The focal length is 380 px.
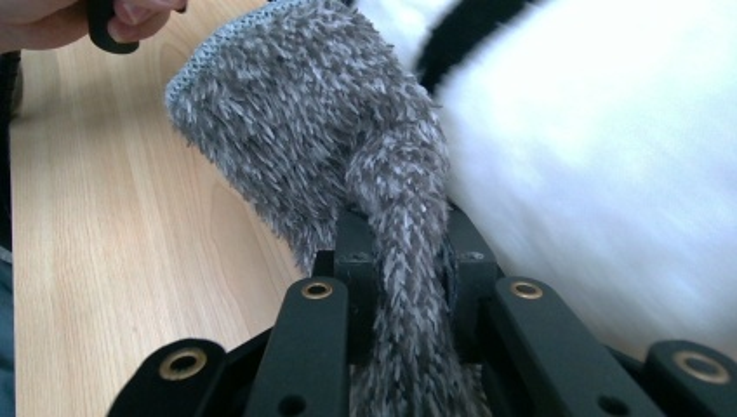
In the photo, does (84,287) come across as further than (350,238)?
Yes

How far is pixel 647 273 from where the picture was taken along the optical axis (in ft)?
0.293

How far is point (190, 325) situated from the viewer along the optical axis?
0.184 meters

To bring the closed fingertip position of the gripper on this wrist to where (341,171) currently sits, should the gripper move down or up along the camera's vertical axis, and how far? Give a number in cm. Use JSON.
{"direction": "up", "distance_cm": 1.8}

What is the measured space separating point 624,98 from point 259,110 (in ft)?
0.304

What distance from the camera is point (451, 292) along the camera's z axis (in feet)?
0.256

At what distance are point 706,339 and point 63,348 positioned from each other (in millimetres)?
254

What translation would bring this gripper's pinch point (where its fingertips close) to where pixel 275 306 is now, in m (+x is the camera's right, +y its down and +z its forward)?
(-0.053, 0.038, 0.068)

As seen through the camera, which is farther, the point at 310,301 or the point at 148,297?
the point at 148,297

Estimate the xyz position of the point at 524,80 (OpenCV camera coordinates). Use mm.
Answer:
(45, -37, 107)

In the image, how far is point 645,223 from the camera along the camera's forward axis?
89 mm

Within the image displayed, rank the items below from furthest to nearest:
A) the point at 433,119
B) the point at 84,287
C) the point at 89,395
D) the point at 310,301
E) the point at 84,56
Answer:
the point at 84,56 → the point at 84,287 → the point at 89,395 → the point at 433,119 → the point at 310,301

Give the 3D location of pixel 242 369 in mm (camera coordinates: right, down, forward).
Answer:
(-21, 27, 64)

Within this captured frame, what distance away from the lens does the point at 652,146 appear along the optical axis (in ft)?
0.292

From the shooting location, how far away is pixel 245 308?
183 millimetres

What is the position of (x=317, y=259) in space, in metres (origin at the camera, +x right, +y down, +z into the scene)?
(-0.011, 0.012, 0.087)

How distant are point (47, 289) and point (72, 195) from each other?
0.060 m

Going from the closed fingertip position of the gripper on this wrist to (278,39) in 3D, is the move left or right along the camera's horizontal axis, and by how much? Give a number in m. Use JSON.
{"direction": "left", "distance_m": 0.032}

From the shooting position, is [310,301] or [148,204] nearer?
[310,301]

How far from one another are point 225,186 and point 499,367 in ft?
0.612

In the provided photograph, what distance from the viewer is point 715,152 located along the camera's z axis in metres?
0.082

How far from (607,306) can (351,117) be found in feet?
0.240

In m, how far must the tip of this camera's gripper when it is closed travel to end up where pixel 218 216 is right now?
0.133

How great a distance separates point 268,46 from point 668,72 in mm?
99

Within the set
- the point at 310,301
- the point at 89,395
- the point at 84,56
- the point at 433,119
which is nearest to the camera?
the point at 310,301

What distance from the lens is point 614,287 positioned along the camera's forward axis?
9.4 cm

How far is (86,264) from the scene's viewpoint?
8.22 inches
